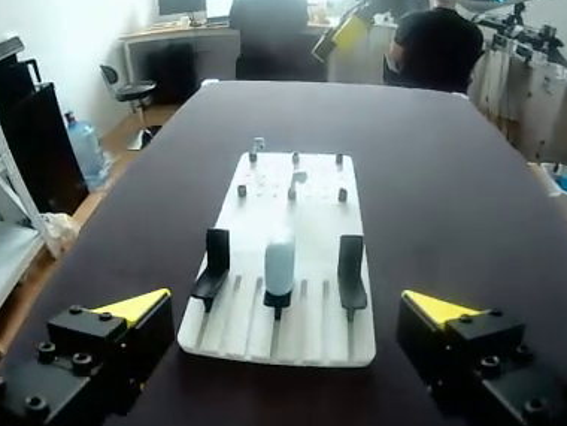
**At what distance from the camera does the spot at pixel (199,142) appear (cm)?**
roughly 49.4 cm

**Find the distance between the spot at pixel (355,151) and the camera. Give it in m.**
roughly 0.462 m

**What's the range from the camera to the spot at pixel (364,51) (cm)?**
roughly 209.8 cm

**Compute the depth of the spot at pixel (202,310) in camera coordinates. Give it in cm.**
roughly 25.5 cm

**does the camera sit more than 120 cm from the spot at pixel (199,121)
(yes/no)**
no

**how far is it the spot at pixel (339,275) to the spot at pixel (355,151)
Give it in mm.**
roughly 250 mm

